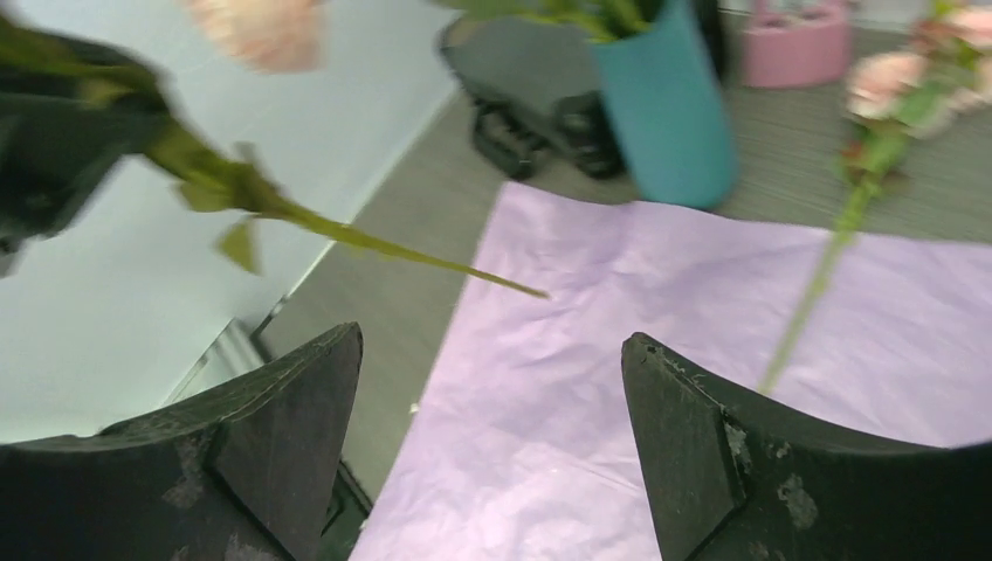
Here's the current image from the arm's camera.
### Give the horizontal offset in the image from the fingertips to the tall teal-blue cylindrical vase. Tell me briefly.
Should be 134 millimetres right.

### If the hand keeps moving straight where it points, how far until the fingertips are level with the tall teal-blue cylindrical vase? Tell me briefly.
291 millimetres.

